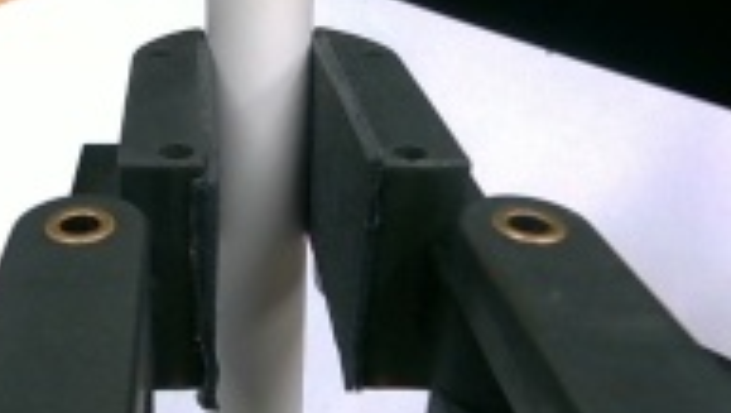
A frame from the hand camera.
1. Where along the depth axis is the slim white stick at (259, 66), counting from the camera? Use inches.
3.7in
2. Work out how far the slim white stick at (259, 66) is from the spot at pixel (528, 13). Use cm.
67.3cm
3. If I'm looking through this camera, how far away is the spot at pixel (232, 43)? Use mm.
95mm
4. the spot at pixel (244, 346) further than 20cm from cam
no
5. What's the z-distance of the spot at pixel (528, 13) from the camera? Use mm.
734mm
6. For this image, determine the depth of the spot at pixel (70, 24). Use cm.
40.8cm
